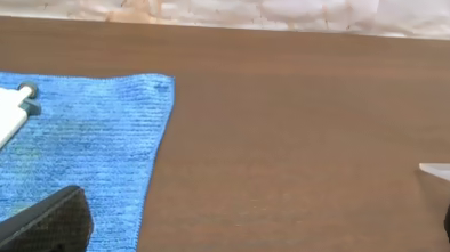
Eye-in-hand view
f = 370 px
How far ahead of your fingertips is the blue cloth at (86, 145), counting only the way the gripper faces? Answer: approx. 19.4 centimetres
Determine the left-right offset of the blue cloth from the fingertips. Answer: 17.4 centimetres left
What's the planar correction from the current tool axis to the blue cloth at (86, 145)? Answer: 17.4 centimetres left, 13.9 centimetres down
